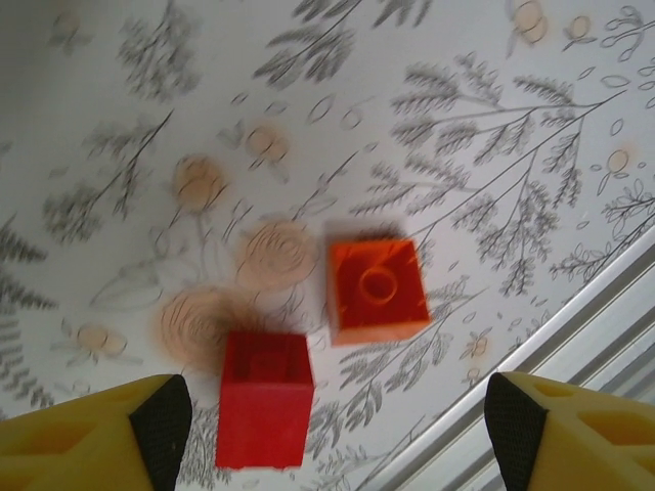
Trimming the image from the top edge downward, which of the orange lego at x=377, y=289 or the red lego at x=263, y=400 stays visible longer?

the red lego

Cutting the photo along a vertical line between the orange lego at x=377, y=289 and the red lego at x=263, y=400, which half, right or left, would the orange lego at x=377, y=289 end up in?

right

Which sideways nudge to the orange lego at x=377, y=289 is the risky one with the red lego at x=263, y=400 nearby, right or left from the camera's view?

left

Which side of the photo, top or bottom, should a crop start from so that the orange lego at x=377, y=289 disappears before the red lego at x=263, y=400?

top

